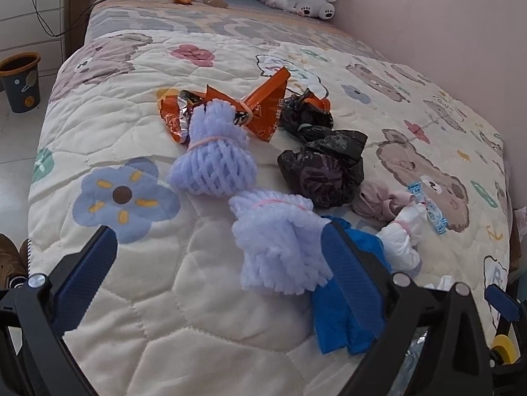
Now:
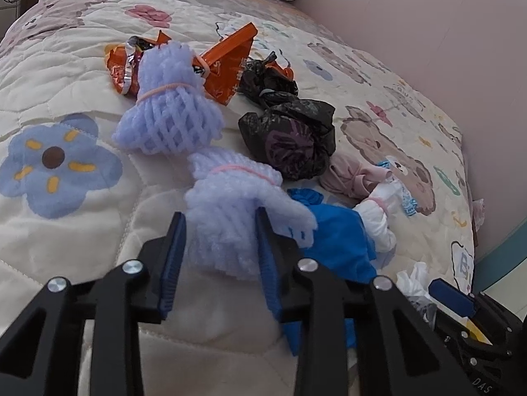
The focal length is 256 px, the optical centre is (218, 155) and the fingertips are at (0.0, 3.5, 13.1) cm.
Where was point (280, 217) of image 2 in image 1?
[314, 238]
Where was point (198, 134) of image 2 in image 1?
[233, 180]
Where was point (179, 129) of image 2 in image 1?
[218, 175]
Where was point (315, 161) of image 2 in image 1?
[344, 191]
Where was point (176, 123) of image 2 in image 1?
[215, 170]
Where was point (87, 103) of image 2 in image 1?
[147, 148]
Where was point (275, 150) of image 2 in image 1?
[308, 183]
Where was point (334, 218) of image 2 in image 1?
[360, 240]
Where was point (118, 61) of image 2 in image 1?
[169, 109]
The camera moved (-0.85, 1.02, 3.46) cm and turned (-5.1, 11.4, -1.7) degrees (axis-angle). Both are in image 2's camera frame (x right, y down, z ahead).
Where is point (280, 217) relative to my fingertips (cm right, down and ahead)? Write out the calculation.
Same point in image 1: (314, 238)
Lens distortion: too large to triangulate
Depth ≈ 11.9 cm
Right of the camera ≈ 3.0 cm
Down from the camera ≈ 3.0 cm
From the fingertips = (right, down, depth) - fingertips = (3.0, 3.0, 11.9) - (0.0, 3.5, 13.1) = (3.0, -0.5, -1.2) cm
Between the fingers? maybe
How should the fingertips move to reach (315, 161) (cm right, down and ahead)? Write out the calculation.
Same point in image 1: (344, 191)
Lens distortion: too large to triangulate
Depth ≈ 19.2 cm
Right of the camera ≈ 7.6 cm
Down from the camera ≈ 0.4 cm
From the fingertips = (right, down, depth) - fingertips = (7.6, 0.4, 19.2) - (0.0, 3.5, 13.1) = (7.6, -3.1, 6.1) cm
Between the fingers? no
